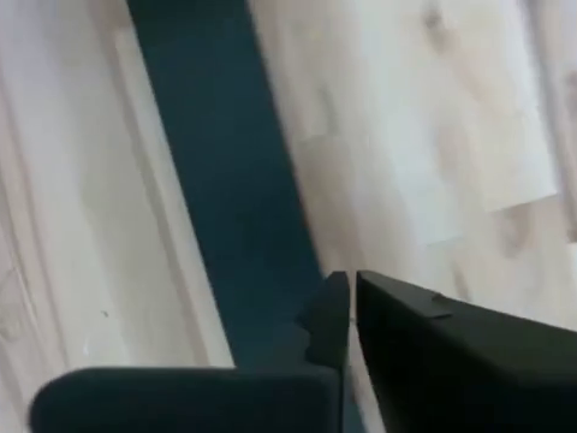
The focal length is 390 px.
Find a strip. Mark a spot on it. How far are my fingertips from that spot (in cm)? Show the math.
Where the fingertips would meet: pixel (350, 285), depth ≈ 10.9 cm
Strip: pixel (215, 156), depth ≈ 21.4 cm
Forward = object depth - fingertip depth = 21.4 - 10.9 = 10.5 cm
Right of the fingertips ≈ -6.4 cm
Down from the fingertips ≈ -5.3 cm
Distance = √(forward² + right² + down²) = √(10.5² + (-6.4)² + (-5.3)²) = 13.4 cm
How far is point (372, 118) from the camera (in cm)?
21.5
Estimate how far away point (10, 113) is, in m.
0.209
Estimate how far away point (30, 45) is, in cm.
20.6
